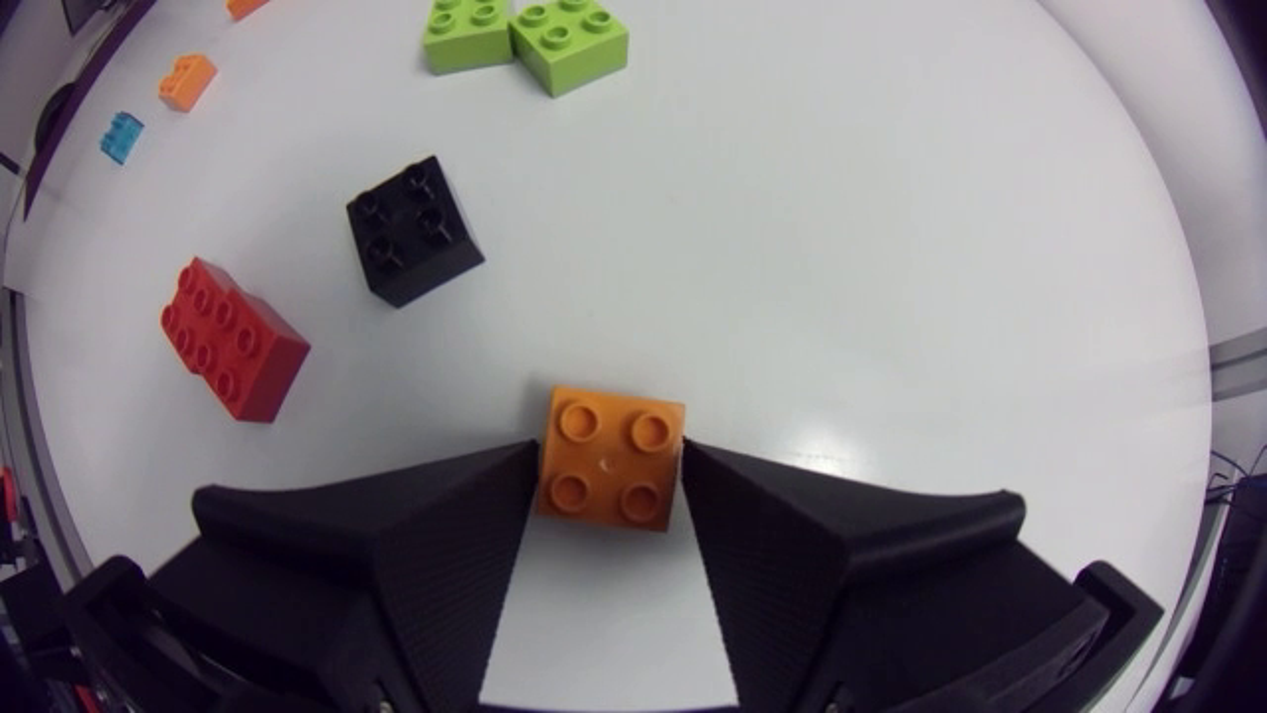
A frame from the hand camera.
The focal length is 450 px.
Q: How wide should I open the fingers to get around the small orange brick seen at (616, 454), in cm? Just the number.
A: 3.1
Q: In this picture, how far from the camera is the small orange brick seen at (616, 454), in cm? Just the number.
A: 10.1
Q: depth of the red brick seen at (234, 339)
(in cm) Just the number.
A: 10.2
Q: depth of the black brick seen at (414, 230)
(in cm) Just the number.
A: 11.0
